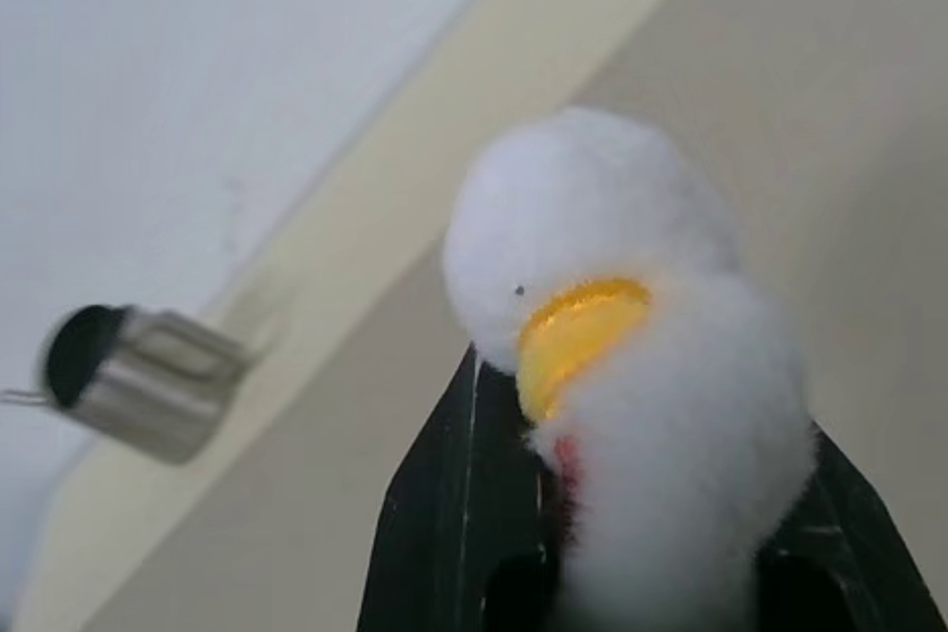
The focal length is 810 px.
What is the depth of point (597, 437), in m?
0.061
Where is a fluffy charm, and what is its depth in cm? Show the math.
Position in the image: (597, 283)
Opposite edges: (540, 453), (802, 380)
Size in the image = sqrt((802 - 540)^2 + (453 - 380)^2) = 272 px
Real size ≈ 2.3 cm
Distance = focal length * real size / size in the image = 810 * 2.3 / 272 = 6.8 cm
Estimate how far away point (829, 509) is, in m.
0.066
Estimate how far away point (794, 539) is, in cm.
6.2
